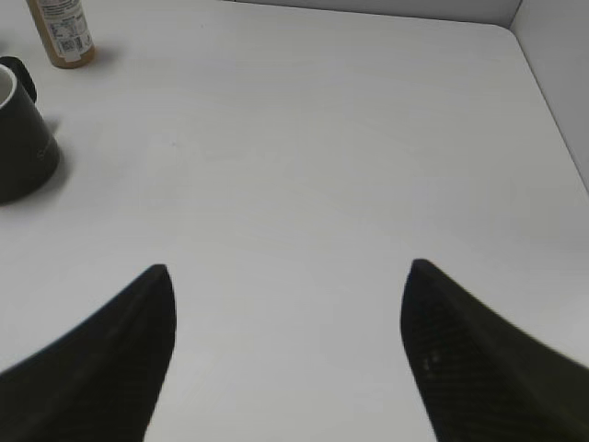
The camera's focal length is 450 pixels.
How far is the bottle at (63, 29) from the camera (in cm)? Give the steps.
True size ≈ 5.0 cm
Endpoints: (41, 38), (86, 20)
Apparent size = sqrt((86 - 41)^2 + (38 - 20)^2) = 48 px
Distance from the camera = focal length * true size / apparent size = 450 * 5.0 / 48 = 46.9 cm
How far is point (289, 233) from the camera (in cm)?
39.1
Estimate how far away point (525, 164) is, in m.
0.460
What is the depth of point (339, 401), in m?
0.308
